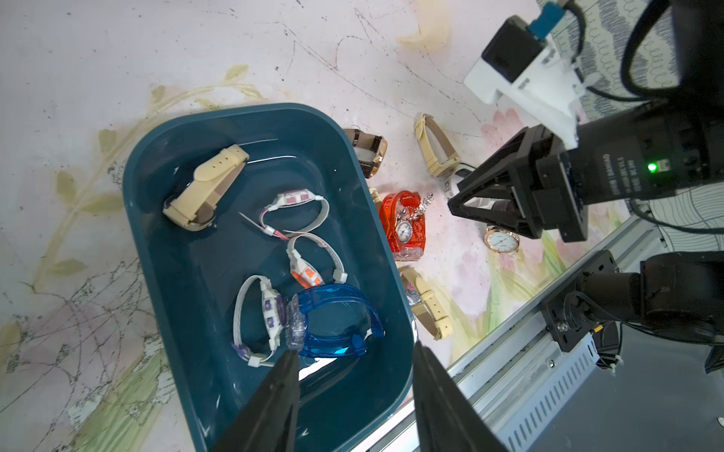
> the depth at the surface at (371, 219), in cm? Just the number.
22.0
> The surface at (640, 170) is how far from the camera, in cm? Just the number.
15.9
> Does the surface at (594, 248) lie beyond 80 cm of the camera?
no
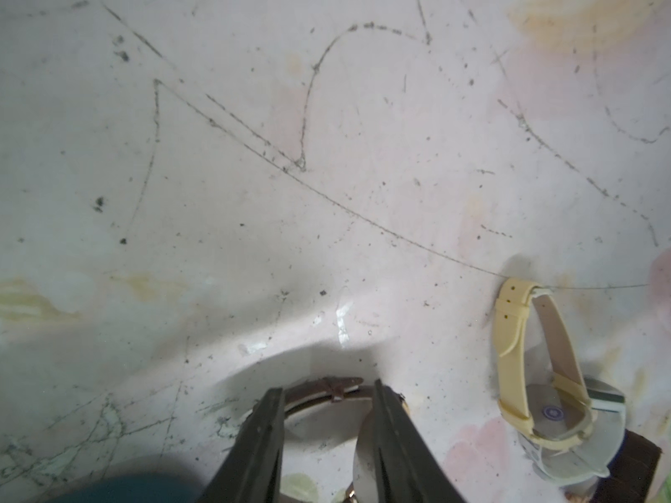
> the depth at the surface at (55, 279), in cm? Just the number.
9.6
> The surface at (222, 193) is how far from the camera, in cm? Just the number.
10.6
> Does the surface at (274, 121) lie beyond 5 cm of the camera?
yes
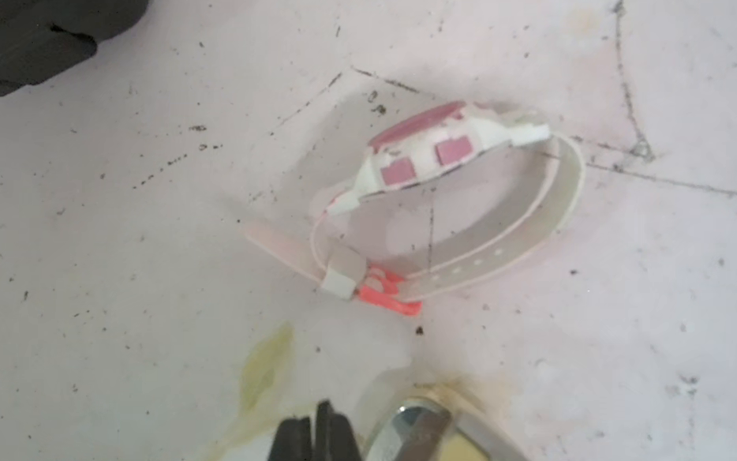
> the depth at the surface at (200, 345), in cm? Just the number.
16.4
> The surface at (263, 372) is how far from the camera, in cm? Just the number.
16.1
> Does the surface at (269, 91) lie beyond 9 cm of the camera?
yes
